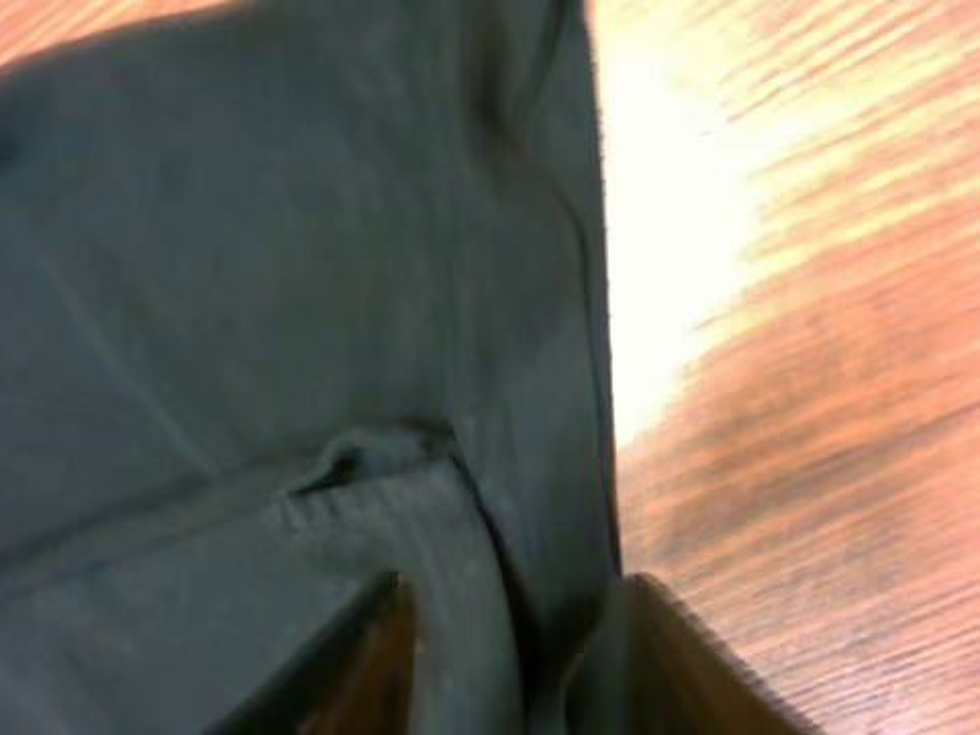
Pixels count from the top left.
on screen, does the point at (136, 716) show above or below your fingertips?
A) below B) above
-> A)
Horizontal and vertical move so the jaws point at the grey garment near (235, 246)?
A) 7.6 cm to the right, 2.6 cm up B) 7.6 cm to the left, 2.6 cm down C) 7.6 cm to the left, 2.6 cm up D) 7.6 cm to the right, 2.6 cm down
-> C)
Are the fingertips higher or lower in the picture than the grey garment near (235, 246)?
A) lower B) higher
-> A)
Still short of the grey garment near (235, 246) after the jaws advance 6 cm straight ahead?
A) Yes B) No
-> A)
